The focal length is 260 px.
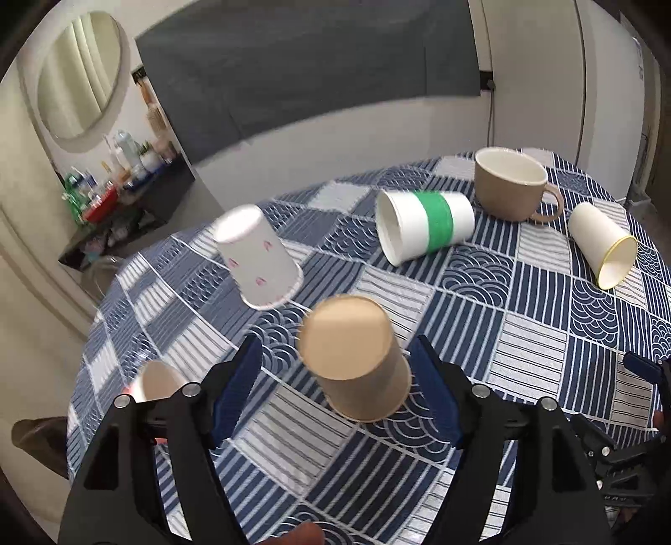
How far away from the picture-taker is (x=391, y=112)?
778 millimetres

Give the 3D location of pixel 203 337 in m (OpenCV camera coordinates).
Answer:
(-0.148, 0.072, 0.259)

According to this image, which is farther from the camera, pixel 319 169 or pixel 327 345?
pixel 319 169

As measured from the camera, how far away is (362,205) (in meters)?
0.351

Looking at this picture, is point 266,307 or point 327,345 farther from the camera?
point 266,307

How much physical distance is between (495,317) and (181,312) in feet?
1.174

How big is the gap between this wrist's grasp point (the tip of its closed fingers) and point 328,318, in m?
0.014

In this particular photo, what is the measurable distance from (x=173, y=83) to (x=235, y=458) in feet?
3.355

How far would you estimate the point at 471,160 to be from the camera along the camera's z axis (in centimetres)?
38.2

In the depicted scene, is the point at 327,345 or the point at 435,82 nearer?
the point at 327,345

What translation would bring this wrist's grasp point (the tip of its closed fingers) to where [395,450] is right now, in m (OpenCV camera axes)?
(0.044, 0.093, 0.021)

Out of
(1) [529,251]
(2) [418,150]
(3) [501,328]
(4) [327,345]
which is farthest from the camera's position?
(2) [418,150]

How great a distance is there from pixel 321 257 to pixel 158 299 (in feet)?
0.839

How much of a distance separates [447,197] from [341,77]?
72.3 cm

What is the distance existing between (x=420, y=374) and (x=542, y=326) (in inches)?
6.86

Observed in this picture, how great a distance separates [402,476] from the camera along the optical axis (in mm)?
136

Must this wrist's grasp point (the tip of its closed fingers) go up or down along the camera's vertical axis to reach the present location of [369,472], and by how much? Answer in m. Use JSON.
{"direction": "down", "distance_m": 0.108}

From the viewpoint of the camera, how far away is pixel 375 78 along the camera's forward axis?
2.231ft

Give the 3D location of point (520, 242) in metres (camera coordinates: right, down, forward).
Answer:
(0.216, -0.036, 0.244)

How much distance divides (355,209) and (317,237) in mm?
69

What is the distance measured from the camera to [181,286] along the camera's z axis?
32.8cm

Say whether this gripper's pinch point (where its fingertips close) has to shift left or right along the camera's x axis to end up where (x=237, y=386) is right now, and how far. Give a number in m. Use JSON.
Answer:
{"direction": "left", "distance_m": 0.036}

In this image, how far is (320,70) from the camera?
0.645 m

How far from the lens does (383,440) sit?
158mm

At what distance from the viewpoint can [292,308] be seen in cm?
26.0

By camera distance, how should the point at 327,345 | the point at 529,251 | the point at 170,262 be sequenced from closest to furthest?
1. the point at 327,345
2. the point at 529,251
3. the point at 170,262

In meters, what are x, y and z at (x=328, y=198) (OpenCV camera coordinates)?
(-0.010, -0.115, 0.383)
